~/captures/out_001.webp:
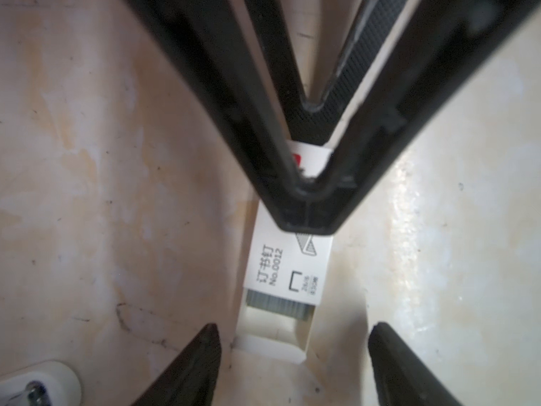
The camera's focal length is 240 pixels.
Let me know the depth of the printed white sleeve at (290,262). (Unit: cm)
9.0 centimeters
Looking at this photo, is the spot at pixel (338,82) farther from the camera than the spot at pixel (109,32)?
No
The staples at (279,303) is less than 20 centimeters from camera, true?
Yes
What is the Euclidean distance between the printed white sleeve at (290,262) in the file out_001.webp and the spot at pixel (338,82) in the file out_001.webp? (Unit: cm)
6.3 centimeters
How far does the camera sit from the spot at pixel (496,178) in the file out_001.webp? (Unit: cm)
9.2 centimeters
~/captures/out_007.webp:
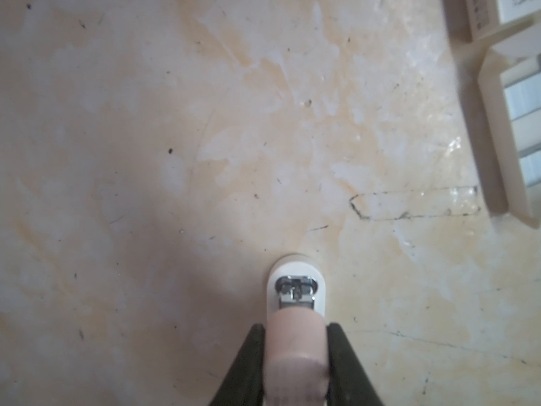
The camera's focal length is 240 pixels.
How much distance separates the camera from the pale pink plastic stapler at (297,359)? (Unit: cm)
7.3 centimeters
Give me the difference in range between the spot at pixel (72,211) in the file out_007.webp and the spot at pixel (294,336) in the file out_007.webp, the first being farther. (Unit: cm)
5.4 centimeters
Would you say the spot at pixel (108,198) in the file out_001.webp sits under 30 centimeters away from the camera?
Yes
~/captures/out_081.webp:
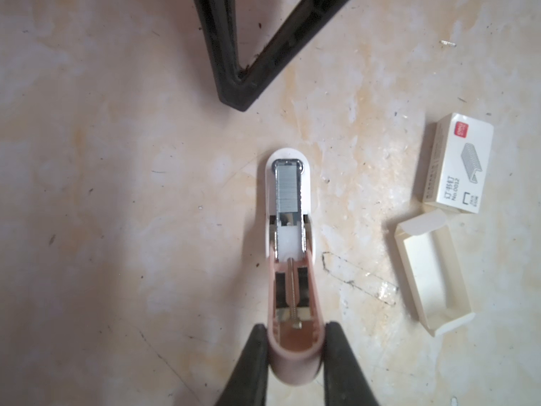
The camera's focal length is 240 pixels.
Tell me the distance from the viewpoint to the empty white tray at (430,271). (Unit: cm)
15.2 centimeters
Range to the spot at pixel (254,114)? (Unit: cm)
15.7 centimeters
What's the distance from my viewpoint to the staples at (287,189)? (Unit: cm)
13.7 centimeters
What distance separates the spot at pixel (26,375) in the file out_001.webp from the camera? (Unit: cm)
11.8 centimeters
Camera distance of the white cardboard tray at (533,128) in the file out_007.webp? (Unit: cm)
8.8 centimeters
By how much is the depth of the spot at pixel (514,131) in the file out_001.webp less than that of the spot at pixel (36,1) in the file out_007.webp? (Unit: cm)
2.0 centimeters
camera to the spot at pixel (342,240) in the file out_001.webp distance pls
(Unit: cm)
10.3 centimeters
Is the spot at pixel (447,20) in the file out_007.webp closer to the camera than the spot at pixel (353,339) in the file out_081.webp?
Yes
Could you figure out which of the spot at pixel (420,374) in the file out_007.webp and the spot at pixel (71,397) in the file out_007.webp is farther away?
The spot at pixel (71,397) in the file out_007.webp
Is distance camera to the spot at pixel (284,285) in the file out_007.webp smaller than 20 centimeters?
Yes
